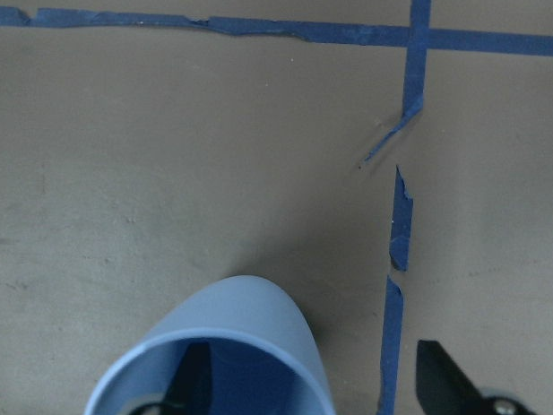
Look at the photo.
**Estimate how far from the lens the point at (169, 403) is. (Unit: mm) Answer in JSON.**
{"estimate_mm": 112}

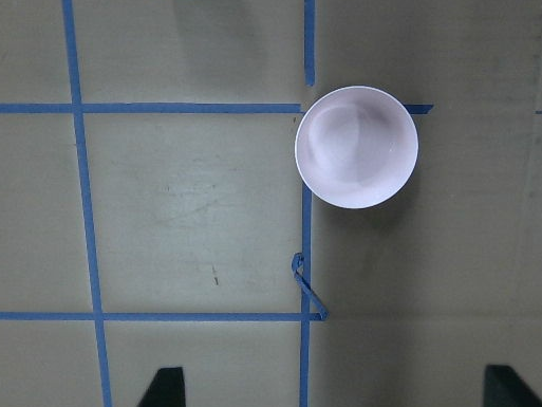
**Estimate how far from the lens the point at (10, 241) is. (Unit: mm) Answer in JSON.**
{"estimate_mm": 559}

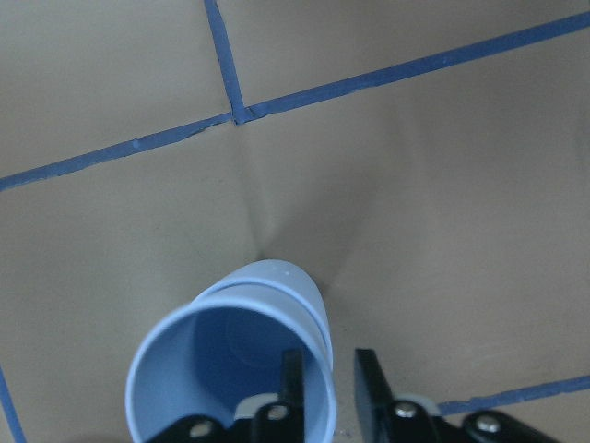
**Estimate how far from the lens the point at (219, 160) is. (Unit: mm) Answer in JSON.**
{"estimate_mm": 303}

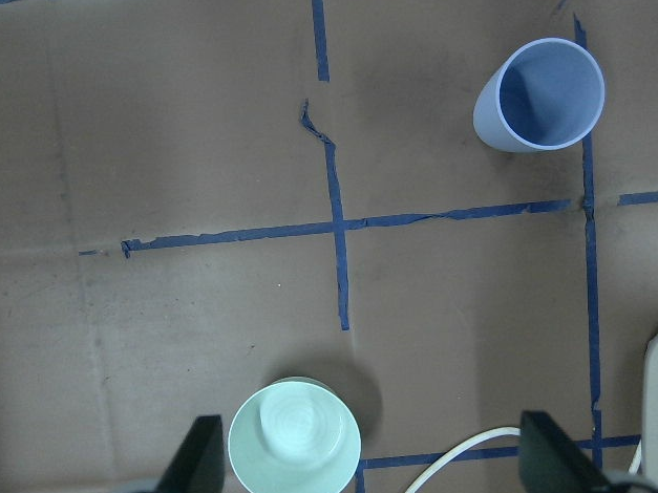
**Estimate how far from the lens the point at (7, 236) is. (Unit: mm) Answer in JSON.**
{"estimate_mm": 467}

